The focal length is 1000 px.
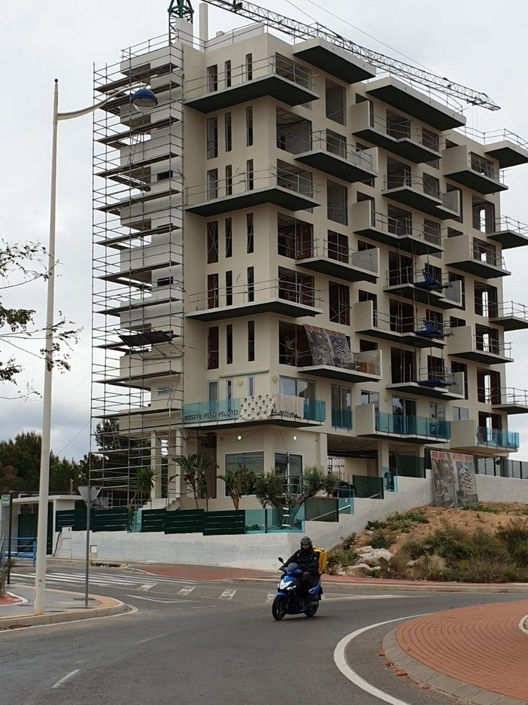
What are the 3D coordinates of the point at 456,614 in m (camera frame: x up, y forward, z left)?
(-5.01, 19.04, -3.68)

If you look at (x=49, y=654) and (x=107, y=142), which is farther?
(x=107, y=142)

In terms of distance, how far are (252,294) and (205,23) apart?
20109 mm

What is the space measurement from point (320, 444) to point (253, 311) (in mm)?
8526

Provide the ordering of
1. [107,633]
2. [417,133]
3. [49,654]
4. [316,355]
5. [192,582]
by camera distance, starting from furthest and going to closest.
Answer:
[417,133]
[316,355]
[192,582]
[107,633]
[49,654]

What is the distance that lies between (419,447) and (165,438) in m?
17.6

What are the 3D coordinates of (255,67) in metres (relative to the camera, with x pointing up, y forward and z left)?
(16.30, 57.53, 0.50)

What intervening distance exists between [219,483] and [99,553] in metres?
9.40

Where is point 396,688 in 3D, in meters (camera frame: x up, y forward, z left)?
(-3.58, 10.61, -1.41)

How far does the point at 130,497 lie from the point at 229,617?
3859 cm

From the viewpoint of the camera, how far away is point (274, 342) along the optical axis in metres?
54.8

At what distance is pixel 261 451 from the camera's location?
54030mm

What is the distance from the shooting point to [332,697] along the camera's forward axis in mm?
10089

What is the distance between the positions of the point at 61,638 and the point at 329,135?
4770 centimetres

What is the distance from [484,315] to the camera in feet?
242

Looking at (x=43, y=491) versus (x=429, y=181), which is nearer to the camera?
(x=43, y=491)

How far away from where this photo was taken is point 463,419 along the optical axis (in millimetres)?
68977

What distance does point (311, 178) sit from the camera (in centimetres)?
5961

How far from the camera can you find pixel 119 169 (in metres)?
60.4

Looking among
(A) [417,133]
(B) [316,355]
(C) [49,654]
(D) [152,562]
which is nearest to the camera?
(C) [49,654]

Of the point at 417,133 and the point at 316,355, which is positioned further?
the point at 417,133

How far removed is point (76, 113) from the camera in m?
22.9

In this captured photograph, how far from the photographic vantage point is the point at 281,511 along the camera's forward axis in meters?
42.6
